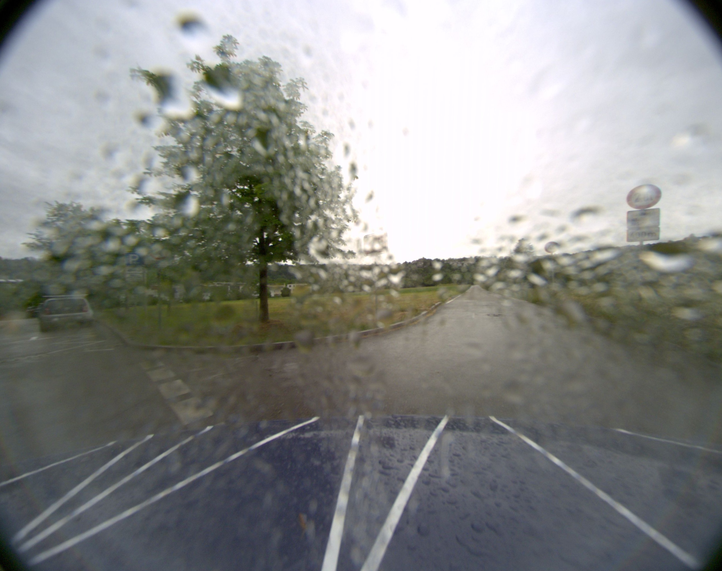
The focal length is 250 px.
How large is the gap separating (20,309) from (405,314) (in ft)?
311

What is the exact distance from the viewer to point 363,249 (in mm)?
8128

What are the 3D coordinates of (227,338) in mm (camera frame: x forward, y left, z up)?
(7651, 4075, -1499)

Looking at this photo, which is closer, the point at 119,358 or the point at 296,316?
the point at 119,358

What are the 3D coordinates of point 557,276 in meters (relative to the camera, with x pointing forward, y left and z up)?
(66.52, -51.24, 3.09)

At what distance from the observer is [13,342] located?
30.3 feet

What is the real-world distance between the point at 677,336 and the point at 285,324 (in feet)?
31.8

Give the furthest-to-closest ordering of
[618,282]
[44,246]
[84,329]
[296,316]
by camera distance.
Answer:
[618,282] → [44,246] → [84,329] → [296,316]

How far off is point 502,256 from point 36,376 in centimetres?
8468

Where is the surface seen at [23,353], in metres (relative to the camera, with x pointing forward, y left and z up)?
(7.39, 9.87, -1.89)

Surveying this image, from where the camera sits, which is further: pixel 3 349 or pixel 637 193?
pixel 3 349

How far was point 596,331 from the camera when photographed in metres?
7.79

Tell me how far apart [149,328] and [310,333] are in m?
7.16

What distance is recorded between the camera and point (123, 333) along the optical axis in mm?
9610

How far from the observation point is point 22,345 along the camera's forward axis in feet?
28.2

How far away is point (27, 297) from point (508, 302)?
86.6 m

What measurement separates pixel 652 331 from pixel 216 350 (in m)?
9.74

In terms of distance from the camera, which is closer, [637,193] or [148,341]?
[637,193]

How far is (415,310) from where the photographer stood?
9.59 meters

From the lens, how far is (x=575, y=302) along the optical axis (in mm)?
9551

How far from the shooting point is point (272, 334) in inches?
311

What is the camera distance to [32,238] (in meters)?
21.9

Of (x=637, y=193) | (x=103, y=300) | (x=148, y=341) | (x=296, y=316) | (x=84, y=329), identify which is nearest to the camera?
(x=637, y=193)
